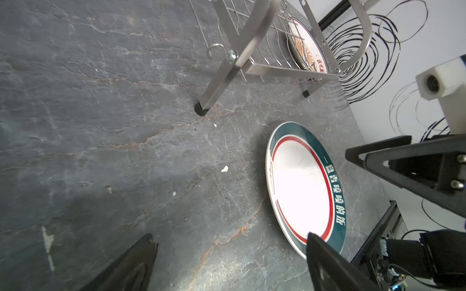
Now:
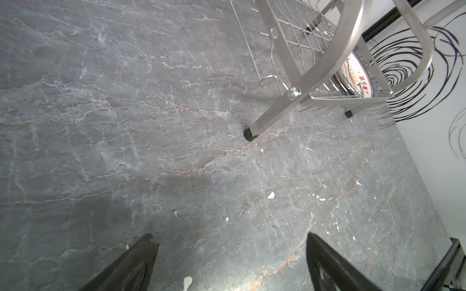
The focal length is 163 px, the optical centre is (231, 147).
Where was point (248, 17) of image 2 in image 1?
out of view
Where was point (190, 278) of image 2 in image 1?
hidden
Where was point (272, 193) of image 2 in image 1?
[226, 166]
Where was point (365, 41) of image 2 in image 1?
[323, 27]
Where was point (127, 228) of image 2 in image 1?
[43, 209]
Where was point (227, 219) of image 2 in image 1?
[174, 193]
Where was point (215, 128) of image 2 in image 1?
[160, 101]
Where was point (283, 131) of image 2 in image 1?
[239, 107]
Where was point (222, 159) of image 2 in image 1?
[169, 134]
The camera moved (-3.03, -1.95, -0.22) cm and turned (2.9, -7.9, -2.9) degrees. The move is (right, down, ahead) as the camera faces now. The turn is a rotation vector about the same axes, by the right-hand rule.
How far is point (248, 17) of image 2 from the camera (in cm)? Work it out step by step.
In image 1: out of view, so can't triangulate
Depth ~ 30.2 cm
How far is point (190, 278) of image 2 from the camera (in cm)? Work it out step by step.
In image 1: hidden, so can't triangulate
Depth ~ 13.0 cm
